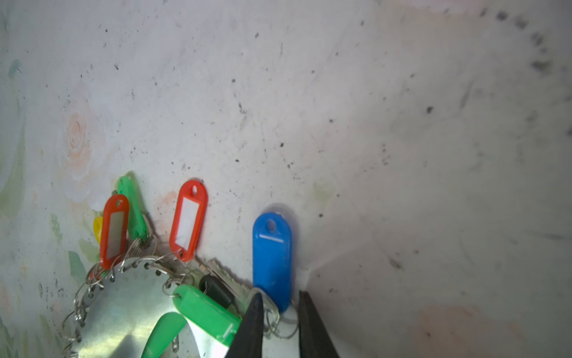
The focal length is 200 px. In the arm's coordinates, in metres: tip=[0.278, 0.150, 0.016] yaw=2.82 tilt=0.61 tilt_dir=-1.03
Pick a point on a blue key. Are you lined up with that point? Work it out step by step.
Blue key: pixel (272, 257)
Where the gripper would land, going straight down: (281, 299)
Offset right in the picture ≈ -0.004 m
Offset up in the picture ≈ 0.020 m
Picture right, in the arm's axes = (cos(yaw), sin(yaw)) = (cos(2.82), sin(2.82)) = (-0.949, 0.316)
Picture up, in the arm's axes = (-sin(yaw), cos(yaw)) = (-0.316, -0.949)
Move = offset right · picture right + offset up · picture up = -0.004 · (-0.949, 0.316) + 0.020 · (-0.316, -0.949) = (-0.003, -0.020) m
Goal = tip + move = (0.278, 0.150) + (-0.003, -0.020) = (0.275, 0.130) m
Distance to move = √((-0.003)² + (-0.020)²) = 0.02022 m
Lined up (within 0.02 m)? 0.02022 ≥ 0.02, so no
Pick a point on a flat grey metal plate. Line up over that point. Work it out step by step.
Flat grey metal plate: pixel (124, 310)
Where the gripper would land, going straight down: (281, 299)
Offset right in the picture ≈ -0.108 m
Offset up in the picture ≈ -0.027 m
Picture right, in the arm's axes = (cos(yaw), sin(yaw)) = (cos(2.82), sin(2.82)) = (-0.949, 0.316)
Picture up, in the arm's axes = (-sin(yaw), cos(yaw)) = (-0.316, -0.949)
Move = offset right · picture right + offset up · picture up = -0.108 · (-0.949, 0.316) + (-0.027) · (-0.316, -0.949) = (0.111, -0.009) m
Goal = tip + move = (0.278, 0.150) + (0.111, -0.009) = (0.389, 0.141) m
Distance to move = √(0.111² + (-0.009)²) = 0.111 m
Already lined up (within 0.02 m)? 0.111 ≥ 0.02, so no
